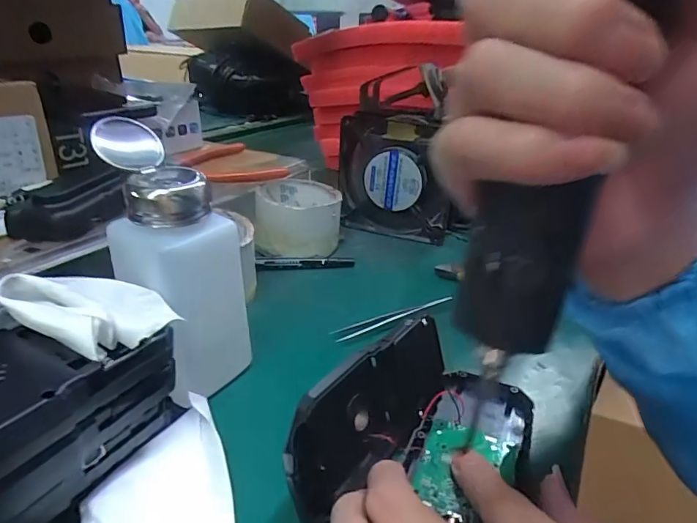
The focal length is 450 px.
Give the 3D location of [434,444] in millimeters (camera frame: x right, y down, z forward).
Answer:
(45, 95, 234)

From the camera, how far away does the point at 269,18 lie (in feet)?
2.697

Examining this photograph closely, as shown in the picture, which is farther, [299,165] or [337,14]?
[337,14]

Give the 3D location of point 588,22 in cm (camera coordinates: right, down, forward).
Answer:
(6.1, -6.1, 11.4)

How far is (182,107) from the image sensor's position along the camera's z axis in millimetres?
469

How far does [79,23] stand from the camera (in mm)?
449

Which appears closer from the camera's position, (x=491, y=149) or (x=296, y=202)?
(x=491, y=149)

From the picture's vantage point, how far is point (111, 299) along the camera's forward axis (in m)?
0.207

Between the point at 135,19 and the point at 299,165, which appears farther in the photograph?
the point at 135,19

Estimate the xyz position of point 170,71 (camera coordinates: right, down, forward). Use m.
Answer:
(-0.425, -0.455, 1.075)

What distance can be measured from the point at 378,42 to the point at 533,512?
0.590m

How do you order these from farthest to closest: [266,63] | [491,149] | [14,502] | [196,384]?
[266,63] → [196,384] → [14,502] → [491,149]

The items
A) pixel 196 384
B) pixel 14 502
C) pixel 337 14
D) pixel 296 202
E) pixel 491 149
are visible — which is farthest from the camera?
pixel 337 14

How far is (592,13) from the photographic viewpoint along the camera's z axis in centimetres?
11.3

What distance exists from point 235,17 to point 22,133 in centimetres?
63.7

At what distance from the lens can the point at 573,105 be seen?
0.118 meters

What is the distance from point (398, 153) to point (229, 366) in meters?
0.267

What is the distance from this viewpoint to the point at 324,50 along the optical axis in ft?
2.158

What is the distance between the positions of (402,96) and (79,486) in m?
0.481

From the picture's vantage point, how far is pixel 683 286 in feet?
0.571

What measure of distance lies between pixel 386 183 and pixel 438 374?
0.248 m

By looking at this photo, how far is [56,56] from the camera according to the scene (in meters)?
0.456

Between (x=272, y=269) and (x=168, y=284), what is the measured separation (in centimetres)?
18.2
